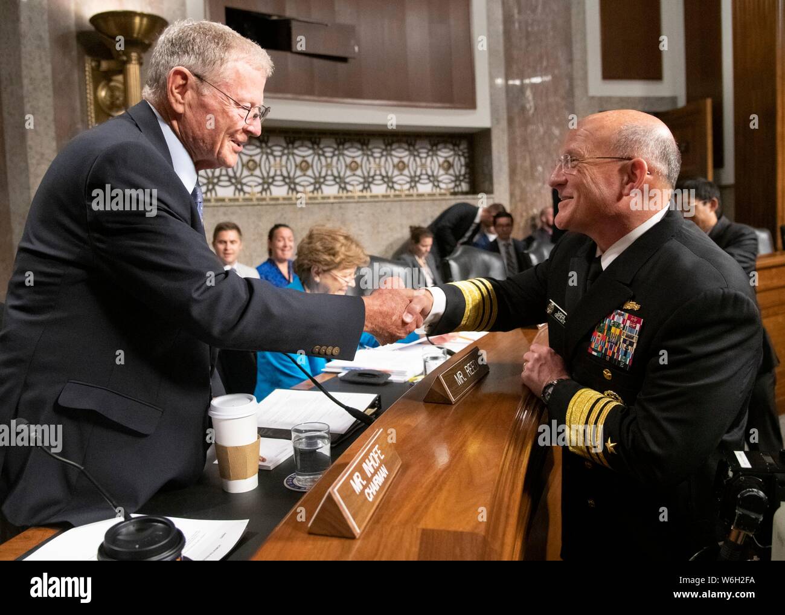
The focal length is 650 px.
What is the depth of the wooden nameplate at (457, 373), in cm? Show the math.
Edges: (425, 402), (485, 351)
Physical size ≈ 20.1 cm
Size in the image = √((485 - 425)² + (402 - 351)²) = 79 px
Distance = focal length × physical size / size in the image = 650 × 20.1 / 79 = 165.4 cm
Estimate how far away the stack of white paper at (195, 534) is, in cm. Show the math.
Edges: (24, 559), (247, 520)
Physical size ≈ 37.4 cm
Size in the image = √((247 - 24)² + (559 - 520)²) = 226 px
Distance = focal length × physical size / size in the image = 650 × 37.4 / 226 = 107.6 cm
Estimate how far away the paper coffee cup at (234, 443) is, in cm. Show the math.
Edges: (232, 394), (238, 493)
Physical size ≈ 19.6 cm
Size in the image = √((238 - 232)² + (493 - 394)²) = 99 px
Distance = focal length × physical size / size in the image = 650 × 19.6 / 99 = 128.7 cm
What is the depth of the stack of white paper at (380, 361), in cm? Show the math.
Edges: (326, 366), (423, 364)
Physical size ≈ 38.7 cm
Size in the image = √((423 - 326)² + (366 - 364)²) = 97 px
Distance = focal length × physical size / size in the image = 650 × 38.7 / 97 = 259.3 cm
